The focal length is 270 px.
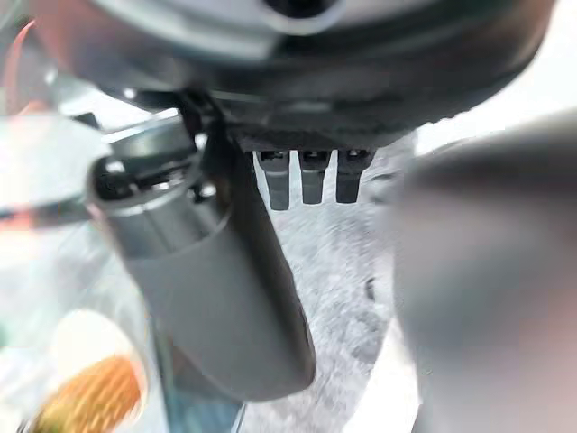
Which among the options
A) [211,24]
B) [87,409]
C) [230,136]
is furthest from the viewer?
[87,409]

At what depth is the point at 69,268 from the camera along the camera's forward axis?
1.509 ft

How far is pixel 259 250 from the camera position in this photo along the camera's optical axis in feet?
0.207

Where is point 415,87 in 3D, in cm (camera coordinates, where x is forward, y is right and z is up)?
(4.8, 2.3, 2.4)

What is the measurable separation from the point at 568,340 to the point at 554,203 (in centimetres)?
5.7

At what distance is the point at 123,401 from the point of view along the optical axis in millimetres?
351

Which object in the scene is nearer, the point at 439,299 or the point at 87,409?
the point at 439,299

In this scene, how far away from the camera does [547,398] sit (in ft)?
0.268

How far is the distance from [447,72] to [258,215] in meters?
0.045

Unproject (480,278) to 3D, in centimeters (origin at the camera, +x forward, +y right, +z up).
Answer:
(11.2, 8.0, -2.2)

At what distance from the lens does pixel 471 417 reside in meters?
0.092

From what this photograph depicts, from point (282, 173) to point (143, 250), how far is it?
0.329 ft

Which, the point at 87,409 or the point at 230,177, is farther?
the point at 87,409

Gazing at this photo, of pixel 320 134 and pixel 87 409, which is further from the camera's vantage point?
pixel 87 409

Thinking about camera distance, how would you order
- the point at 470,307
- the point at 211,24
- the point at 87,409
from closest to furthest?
the point at 211,24, the point at 470,307, the point at 87,409

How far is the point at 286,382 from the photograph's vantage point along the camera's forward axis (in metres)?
0.086

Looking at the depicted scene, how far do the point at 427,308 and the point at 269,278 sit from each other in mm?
91

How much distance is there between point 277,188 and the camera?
0.156 metres

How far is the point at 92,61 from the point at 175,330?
57 mm

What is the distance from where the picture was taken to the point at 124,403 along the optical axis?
13.88 inches

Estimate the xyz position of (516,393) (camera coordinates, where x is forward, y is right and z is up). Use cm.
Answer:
(8.7, 7.5, -5.5)

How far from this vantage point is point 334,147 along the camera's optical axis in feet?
0.260

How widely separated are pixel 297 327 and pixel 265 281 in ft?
0.080
